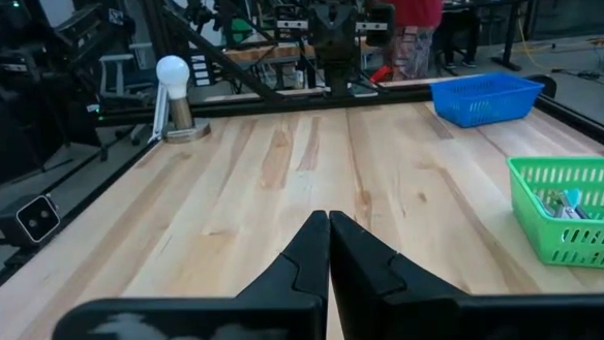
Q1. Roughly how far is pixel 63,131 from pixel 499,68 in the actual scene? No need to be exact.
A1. 419 centimetres

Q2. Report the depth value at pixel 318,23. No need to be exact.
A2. 49 centimetres

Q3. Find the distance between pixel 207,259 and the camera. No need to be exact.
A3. 34 centimetres

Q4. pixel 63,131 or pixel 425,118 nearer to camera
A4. pixel 425,118

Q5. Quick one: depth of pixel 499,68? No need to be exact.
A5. 356 centimetres

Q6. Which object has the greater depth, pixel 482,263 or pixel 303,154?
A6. pixel 303,154

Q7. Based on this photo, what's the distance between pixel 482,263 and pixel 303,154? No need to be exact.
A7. 31 centimetres

